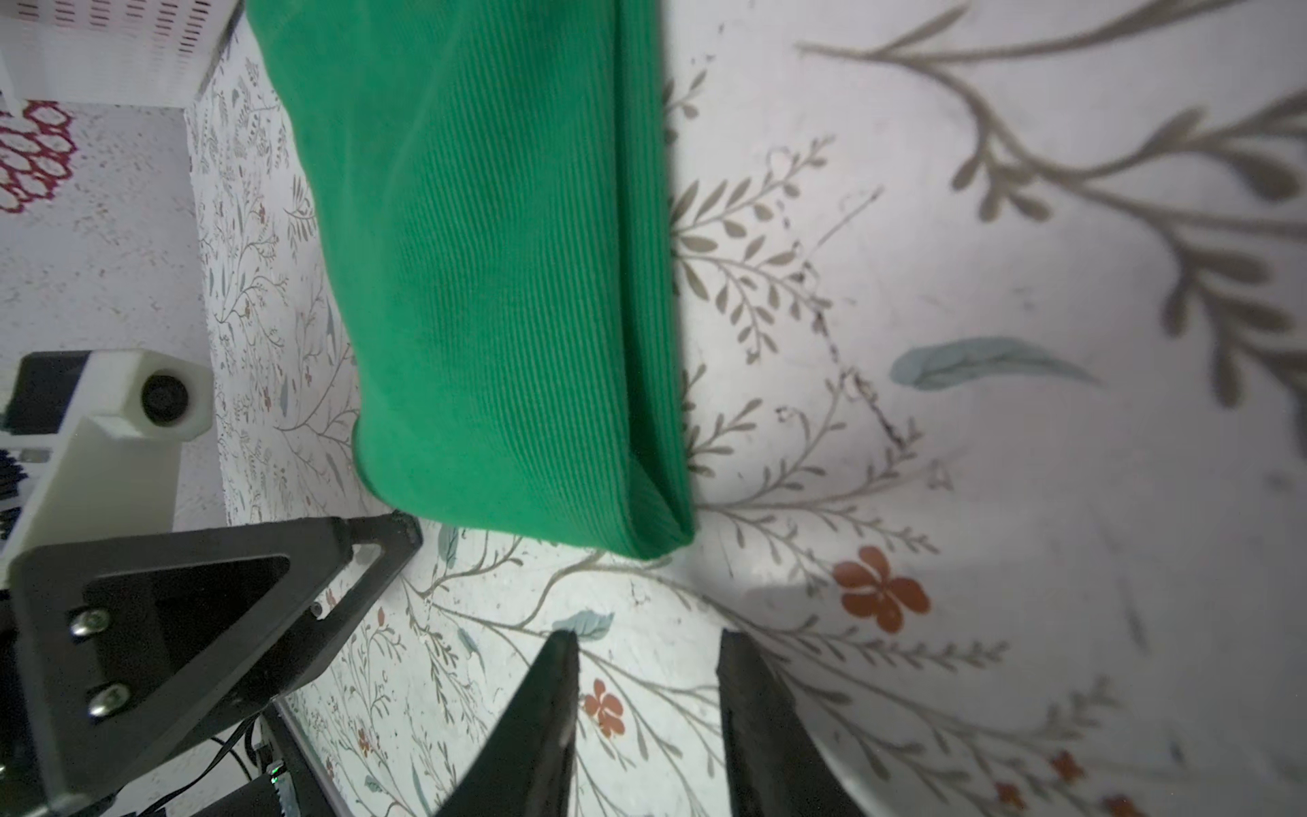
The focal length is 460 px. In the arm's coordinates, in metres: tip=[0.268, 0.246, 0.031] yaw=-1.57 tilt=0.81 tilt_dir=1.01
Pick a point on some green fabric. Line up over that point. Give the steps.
Green fabric: at (478, 114)
Spot straight below the gripper: (693, 622)
Gap right in the picture ≈ -0.042 m
Gap up in the picture ≈ 0.111 m
Picture right, in the arm's axes = (cos(yaw), sin(yaw)) = (cos(-1.57), sin(-1.57)) = (0.001, -1.000)
Picture up, in the arm's axes = (-sin(yaw), cos(yaw)) = (1.000, 0.001)
Move = gap right × picture right + gap up × picture up = -0.042 × (0.001, -1.000) + 0.111 × (1.000, 0.001) = (0.111, 0.042) m
New position = tip + move = (0.268, 0.246) + (0.111, 0.042) = (0.379, 0.288) m
Length of the move = √(0.111² + 0.042²) = 0.119 m
Lined up to begin with (within 0.02 m)? 0.119 ≥ 0.02, so no
